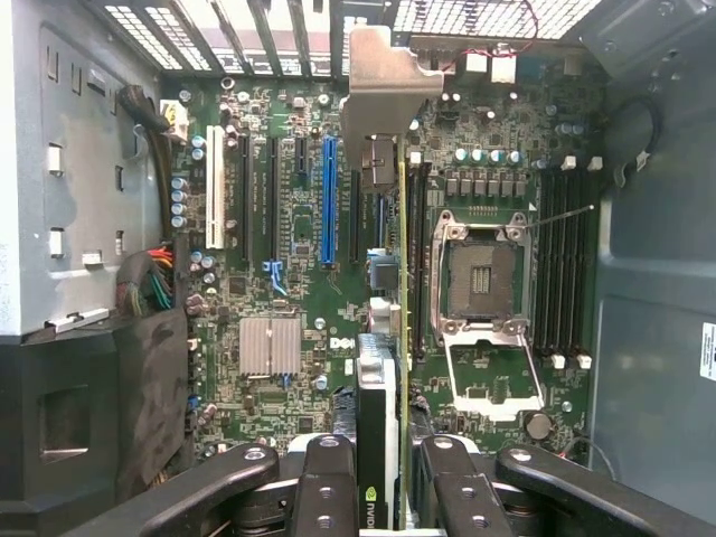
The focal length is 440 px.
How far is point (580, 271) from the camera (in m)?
0.337
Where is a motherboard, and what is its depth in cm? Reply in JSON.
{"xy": [294, 246], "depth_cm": 32.7}
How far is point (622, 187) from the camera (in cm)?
31.5
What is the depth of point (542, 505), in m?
0.094
